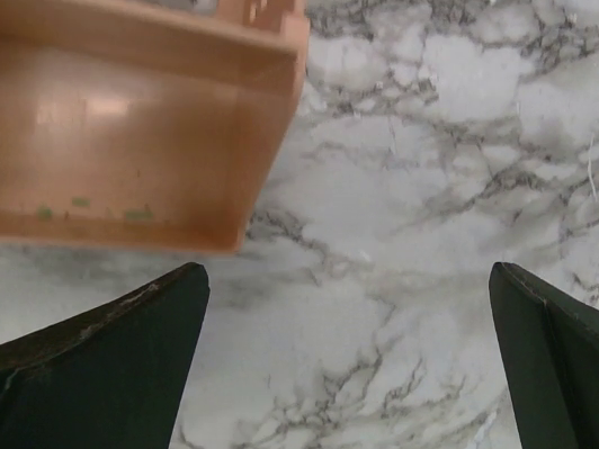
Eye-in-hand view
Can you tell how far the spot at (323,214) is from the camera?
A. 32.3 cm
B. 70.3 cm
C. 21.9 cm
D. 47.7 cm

C

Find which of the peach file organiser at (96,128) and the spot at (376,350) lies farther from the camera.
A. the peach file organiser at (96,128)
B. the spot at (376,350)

B

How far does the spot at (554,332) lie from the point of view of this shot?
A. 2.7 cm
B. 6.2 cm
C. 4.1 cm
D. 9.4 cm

D

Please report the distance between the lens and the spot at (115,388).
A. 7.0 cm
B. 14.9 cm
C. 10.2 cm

C

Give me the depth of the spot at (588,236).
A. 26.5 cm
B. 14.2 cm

A

